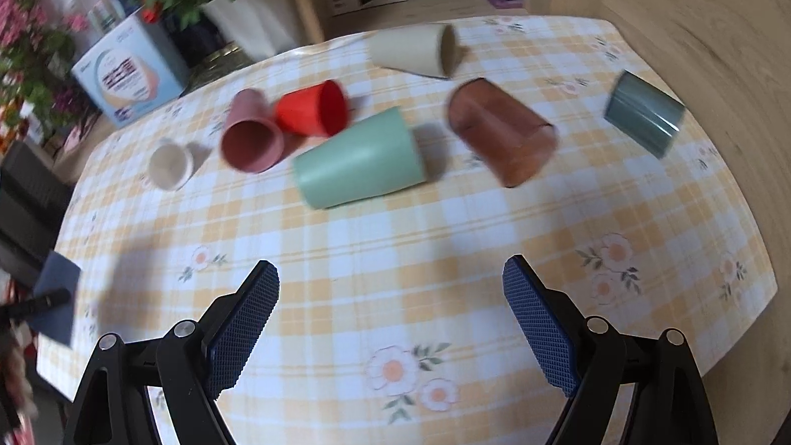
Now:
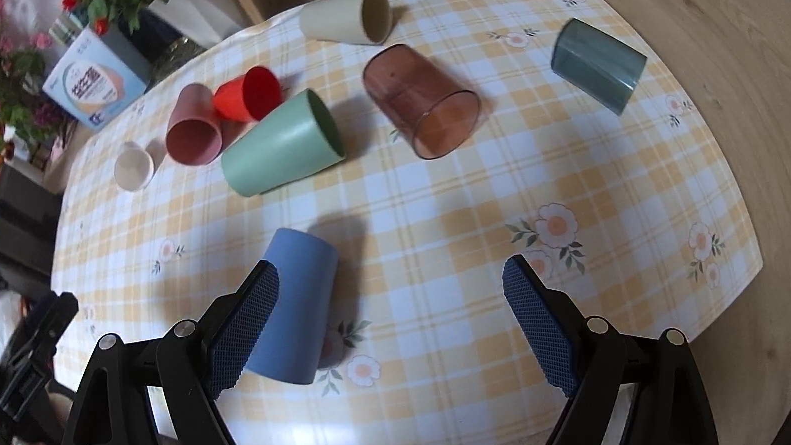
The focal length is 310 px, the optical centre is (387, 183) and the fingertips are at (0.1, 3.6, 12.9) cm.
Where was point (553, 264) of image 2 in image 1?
[616, 286]
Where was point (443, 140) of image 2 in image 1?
[515, 172]
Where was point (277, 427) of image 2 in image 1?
out of view
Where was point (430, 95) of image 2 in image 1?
[517, 127]
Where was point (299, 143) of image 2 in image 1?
[383, 160]
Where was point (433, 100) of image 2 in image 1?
[520, 132]
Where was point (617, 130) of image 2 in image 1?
[659, 171]
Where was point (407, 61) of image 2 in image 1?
[493, 95]
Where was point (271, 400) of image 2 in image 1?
[325, 430]
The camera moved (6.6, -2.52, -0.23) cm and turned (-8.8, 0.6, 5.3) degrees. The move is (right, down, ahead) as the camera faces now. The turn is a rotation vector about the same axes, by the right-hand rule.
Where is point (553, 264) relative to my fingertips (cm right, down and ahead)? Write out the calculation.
Match in image 1: (616, 286)
Lens distortion: too large to triangulate
Depth ≈ 20.8 cm
Right of the camera ≈ 12.8 cm
Down from the camera ≈ 6.3 cm
From the fingertips = (right, down, depth) - fingertips = (12.8, 6.3, 20.8) - (0.1, 3.6, 12.9) = (12.7, 2.7, 7.9) cm
Between the fingers? no
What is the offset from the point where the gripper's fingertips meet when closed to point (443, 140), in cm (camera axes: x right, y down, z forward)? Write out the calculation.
Match in image 1: (515, 172)
Lens distortion: too large to triangulate
Depth ≈ 25.3 cm
Right of the camera = (x - centre x) · depth / focal length = (443 - 387) · 25.3 / 310 = 4.6 cm
Down from the camera = (y - centre y) · depth / focal length = (140 - 183) · 25.3 / 310 = -3.5 cm
From the fingertips = (right, down, depth) - fingertips = (4.6, -3.5, 25.3) - (0.1, 3.6, 12.9) = (4.5, -7.1, 12.4) cm
Between the fingers? no
